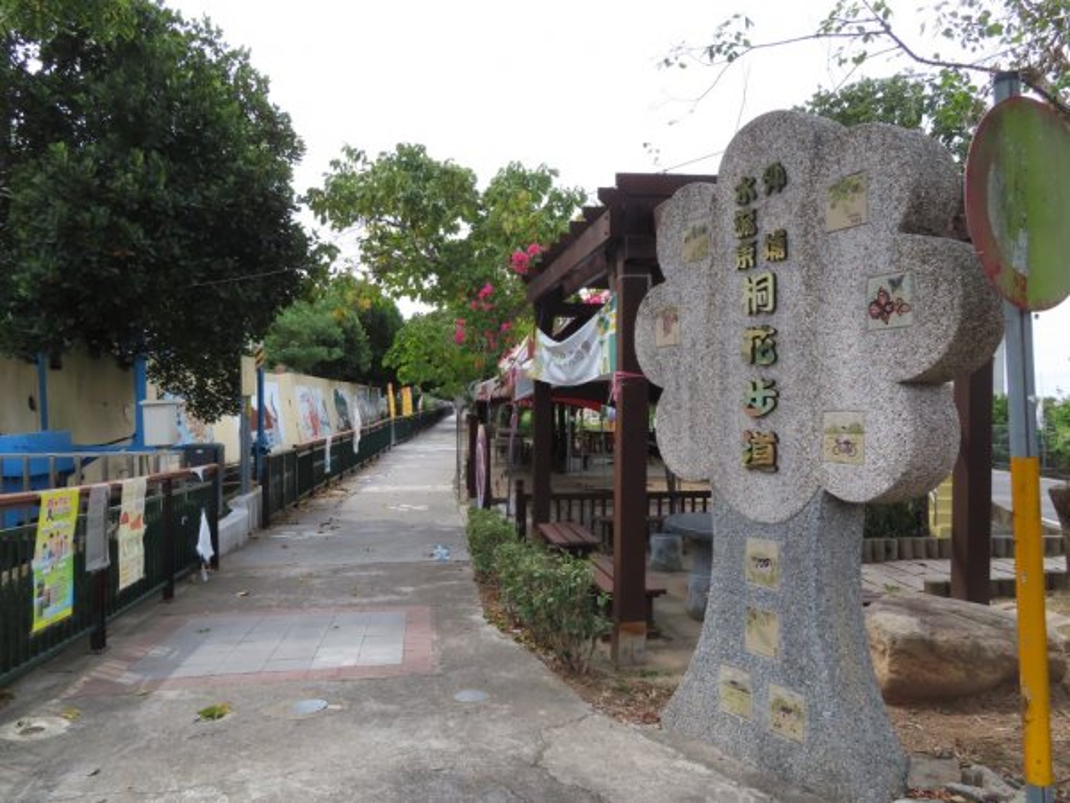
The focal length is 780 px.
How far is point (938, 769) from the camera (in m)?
3.885
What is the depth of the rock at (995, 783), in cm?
369.1
